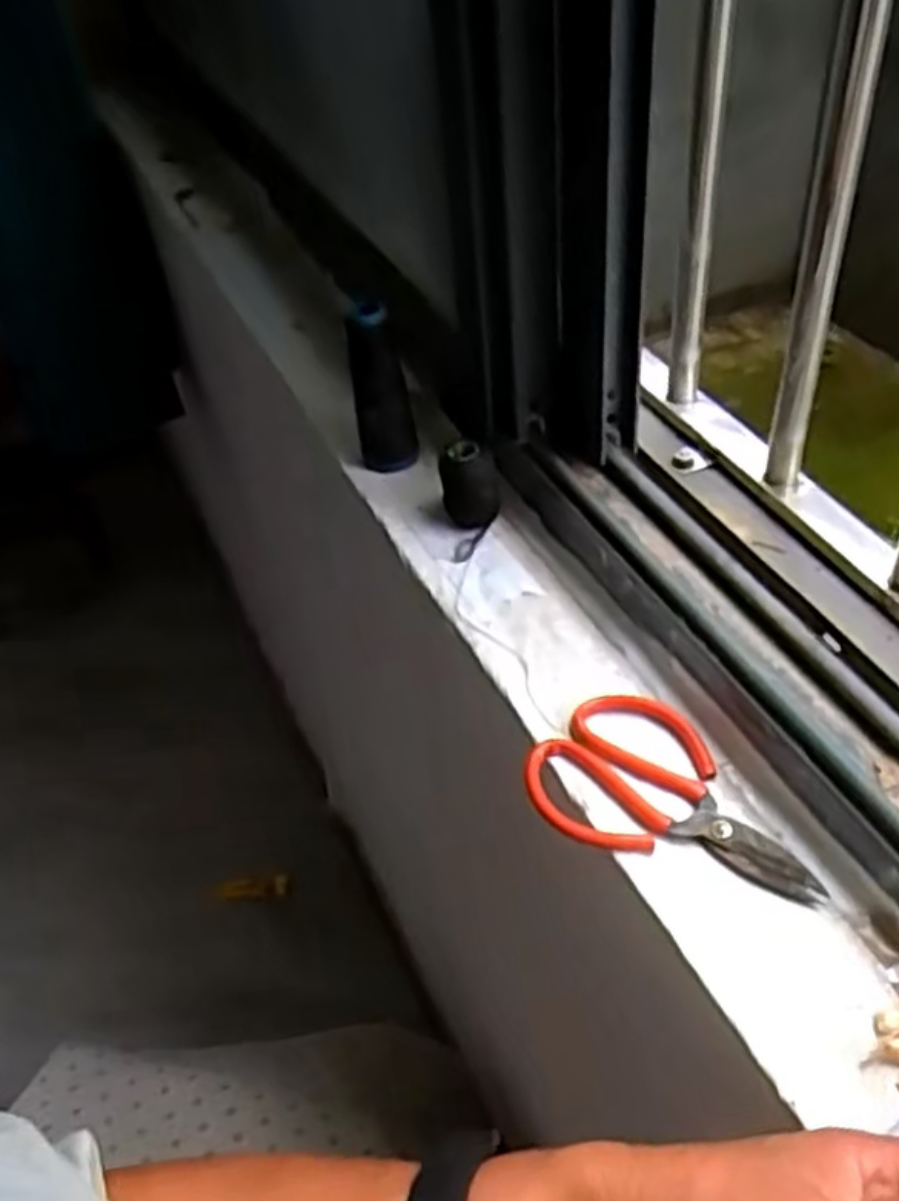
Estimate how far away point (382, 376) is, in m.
0.655
